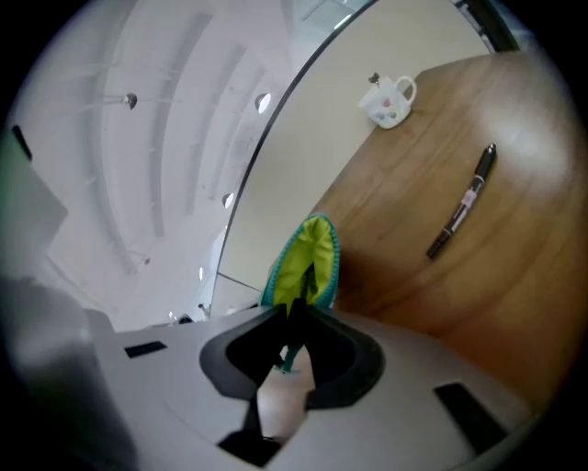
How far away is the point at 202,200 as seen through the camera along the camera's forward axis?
402.2cm

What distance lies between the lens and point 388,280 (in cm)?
13.6

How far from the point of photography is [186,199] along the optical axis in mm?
3496

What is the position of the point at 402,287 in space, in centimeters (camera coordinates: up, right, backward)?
(-5.3, 10.9, -11.6)

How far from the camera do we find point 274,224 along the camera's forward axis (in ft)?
1.79

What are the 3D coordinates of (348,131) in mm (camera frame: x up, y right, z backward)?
(302, 153, -331)

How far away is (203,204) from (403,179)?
5.21 m

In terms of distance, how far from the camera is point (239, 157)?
3979 millimetres

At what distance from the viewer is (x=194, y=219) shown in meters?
3.88

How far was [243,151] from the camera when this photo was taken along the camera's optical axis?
3873mm

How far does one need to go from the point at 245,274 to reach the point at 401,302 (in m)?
0.78

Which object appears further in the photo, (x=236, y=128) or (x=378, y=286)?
(x=236, y=128)

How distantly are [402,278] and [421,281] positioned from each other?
21mm

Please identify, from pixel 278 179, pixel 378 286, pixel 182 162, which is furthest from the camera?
pixel 182 162

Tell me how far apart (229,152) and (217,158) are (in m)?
0.47

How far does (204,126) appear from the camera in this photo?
2656 mm

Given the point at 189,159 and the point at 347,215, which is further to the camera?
the point at 189,159

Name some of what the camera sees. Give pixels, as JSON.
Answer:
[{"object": "mug", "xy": [389, 98]}, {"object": "slim dark pen", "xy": [464, 204]}]
